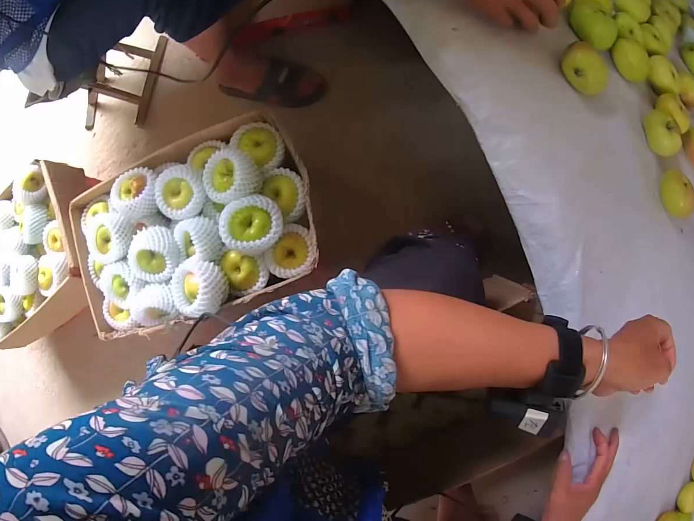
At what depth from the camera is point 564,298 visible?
312 millimetres

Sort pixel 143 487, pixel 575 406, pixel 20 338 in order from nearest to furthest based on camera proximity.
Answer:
pixel 143 487 → pixel 575 406 → pixel 20 338

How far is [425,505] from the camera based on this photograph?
2.196 feet

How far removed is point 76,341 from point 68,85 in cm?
66.8

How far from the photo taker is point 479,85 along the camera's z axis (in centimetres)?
32.0

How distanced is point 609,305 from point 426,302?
0.848 ft

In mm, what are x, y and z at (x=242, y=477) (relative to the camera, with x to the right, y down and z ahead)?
(-38, 84, 115)

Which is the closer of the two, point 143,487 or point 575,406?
point 143,487

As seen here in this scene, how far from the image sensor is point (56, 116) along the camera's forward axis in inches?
26.29

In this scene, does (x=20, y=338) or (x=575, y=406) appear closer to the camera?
(x=575, y=406)

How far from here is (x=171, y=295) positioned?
0.468m

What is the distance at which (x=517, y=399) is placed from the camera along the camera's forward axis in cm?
23.8

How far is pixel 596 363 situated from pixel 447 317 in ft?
0.408

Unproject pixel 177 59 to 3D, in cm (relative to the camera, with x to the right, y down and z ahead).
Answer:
(-41.2, -54.5, 74.9)

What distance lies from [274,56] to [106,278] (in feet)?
1.932

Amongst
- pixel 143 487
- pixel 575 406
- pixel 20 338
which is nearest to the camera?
pixel 143 487

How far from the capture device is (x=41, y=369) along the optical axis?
0.762 meters

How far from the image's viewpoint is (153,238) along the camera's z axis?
0.465 metres

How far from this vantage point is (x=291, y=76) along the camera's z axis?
2.294 ft

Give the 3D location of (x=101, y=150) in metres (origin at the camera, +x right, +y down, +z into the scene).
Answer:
(-0.628, -0.314, 0.744)

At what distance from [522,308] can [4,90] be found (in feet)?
5.184

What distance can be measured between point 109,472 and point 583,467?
0.469 metres
